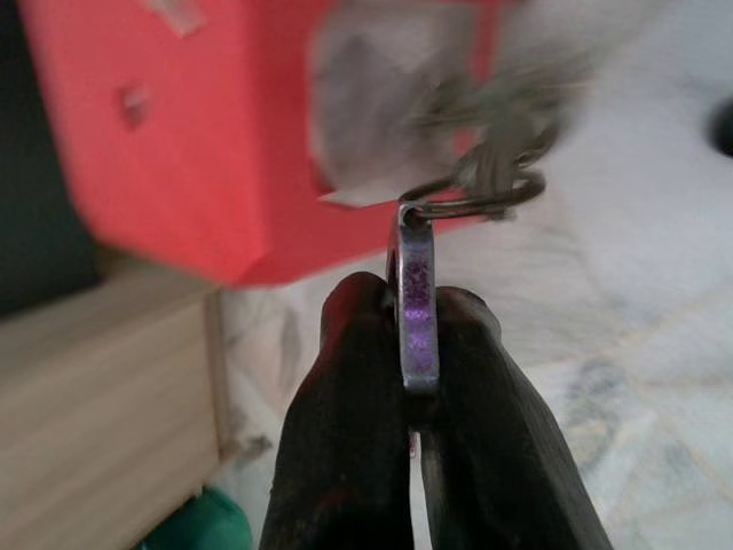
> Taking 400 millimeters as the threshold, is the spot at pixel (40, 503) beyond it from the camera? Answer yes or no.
Yes
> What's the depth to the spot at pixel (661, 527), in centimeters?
67.1 centimeters.
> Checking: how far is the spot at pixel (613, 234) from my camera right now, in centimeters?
Looks like 57.7 centimeters.
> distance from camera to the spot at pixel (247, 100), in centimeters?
Estimated at 27.9 centimeters.
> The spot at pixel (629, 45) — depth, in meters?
Estimated at 0.506 meters.
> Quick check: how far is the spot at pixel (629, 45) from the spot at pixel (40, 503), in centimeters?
Looks like 112.8 centimeters.
